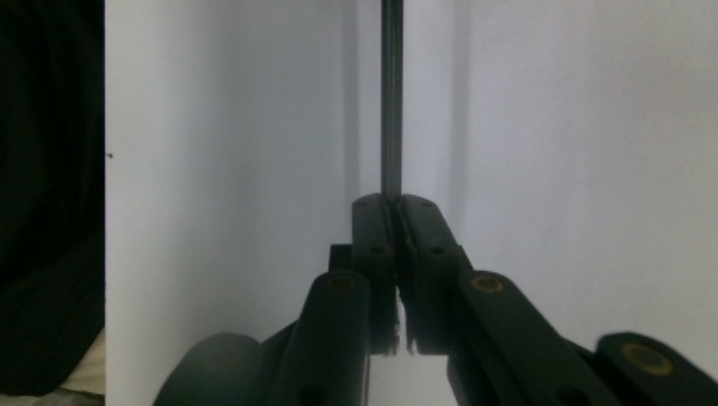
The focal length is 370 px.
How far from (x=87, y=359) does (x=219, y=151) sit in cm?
17.8

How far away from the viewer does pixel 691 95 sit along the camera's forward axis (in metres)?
0.143

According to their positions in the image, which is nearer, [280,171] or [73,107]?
[280,171]

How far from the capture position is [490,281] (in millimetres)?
71

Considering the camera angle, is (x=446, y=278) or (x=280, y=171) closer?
(x=446, y=278)

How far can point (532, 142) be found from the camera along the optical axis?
146mm

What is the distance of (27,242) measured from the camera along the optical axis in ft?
0.648

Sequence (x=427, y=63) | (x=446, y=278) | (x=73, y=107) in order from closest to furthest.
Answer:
(x=446, y=278) → (x=427, y=63) → (x=73, y=107)

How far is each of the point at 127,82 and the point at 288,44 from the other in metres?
0.067

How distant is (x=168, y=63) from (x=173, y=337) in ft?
0.377

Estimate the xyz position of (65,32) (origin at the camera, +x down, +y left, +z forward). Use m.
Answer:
(-0.100, 0.173, 0.215)

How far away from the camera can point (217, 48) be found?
0.478 feet

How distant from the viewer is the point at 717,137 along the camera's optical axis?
144mm

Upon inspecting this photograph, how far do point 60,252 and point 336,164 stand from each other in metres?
0.176

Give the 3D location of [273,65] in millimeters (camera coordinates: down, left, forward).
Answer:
(-55, 34, 146)

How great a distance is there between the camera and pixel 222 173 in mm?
150

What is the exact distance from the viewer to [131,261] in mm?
155
